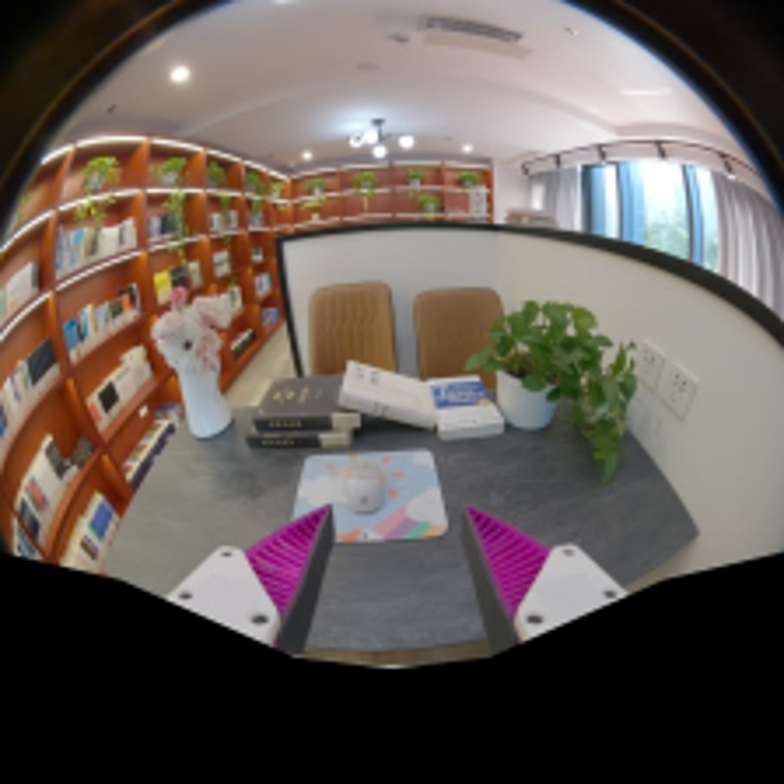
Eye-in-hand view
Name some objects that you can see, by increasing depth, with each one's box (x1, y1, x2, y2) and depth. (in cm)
green potted plant: [466, 301, 637, 480], 45.1 cm
colorful mouse pad: [290, 452, 448, 542], 47.6 cm
white computer mouse: [343, 462, 385, 514], 49.4 cm
white wall socket: [637, 343, 665, 388], 50.7 cm
white flower vase: [497, 371, 556, 430], 60.2 cm
black book: [245, 427, 354, 448], 61.4 cm
white book: [340, 360, 438, 430], 64.1 cm
white flower vase: [178, 371, 231, 438], 64.5 cm
black book: [256, 374, 360, 434], 65.2 cm
brown chair: [413, 287, 504, 388], 122.7 cm
brown chair: [308, 284, 396, 374], 144.1 cm
green potted plant: [206, 161, 228, 189], 185.6 cm
green potted plant: [455, 172, 480, 189], 383.8 cm
green potted plant: [406, 168, 427, 189], 388.5 cm
green potted plant: [354, 172, 378, 210], 389.7 cm
green potted plant: [416, 192, 441, 220], 405.6 cm

